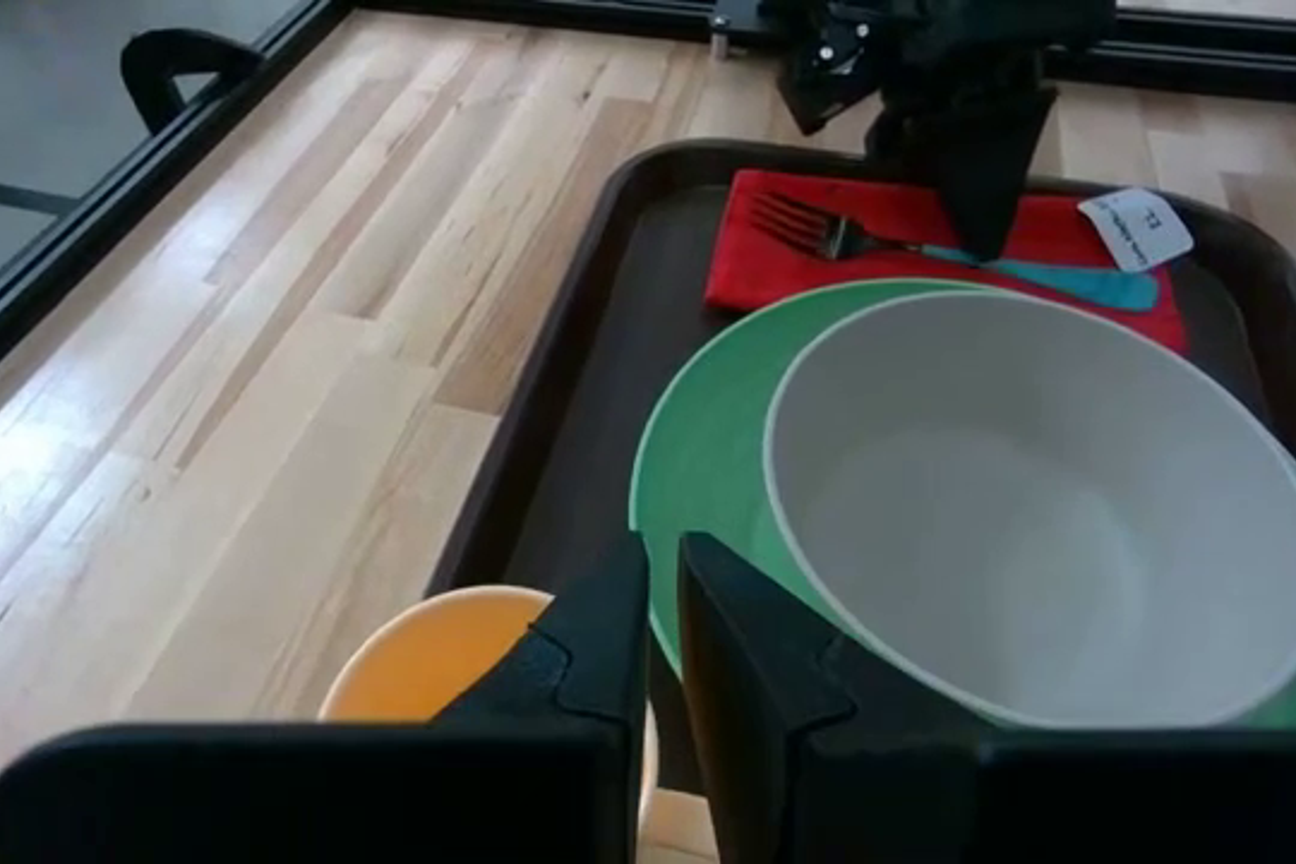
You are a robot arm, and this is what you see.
The white tag less wide than 60 mm? (Y/N)
Y
Tell me how far into the scene the fork sits, measured from the camera.
394 mm
What's the camera depth reading for the white tag?
398 mm
